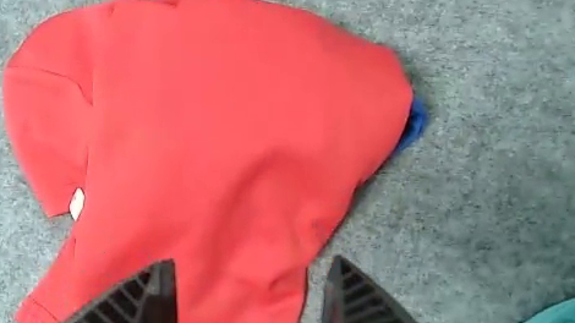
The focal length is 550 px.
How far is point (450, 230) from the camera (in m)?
0.287
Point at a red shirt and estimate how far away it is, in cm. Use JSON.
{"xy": [211, 155], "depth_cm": 26.1}
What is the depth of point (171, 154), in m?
0.263
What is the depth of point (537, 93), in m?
0.289
